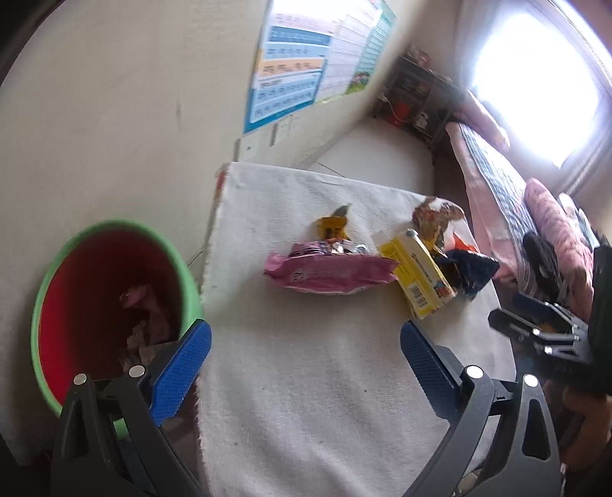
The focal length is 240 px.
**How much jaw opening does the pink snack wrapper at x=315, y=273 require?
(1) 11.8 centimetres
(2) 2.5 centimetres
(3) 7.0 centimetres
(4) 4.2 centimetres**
(4) 4.2 centimetres

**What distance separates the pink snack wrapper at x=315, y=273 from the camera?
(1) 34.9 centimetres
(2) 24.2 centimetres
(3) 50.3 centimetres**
(2) 24.2 centimetres

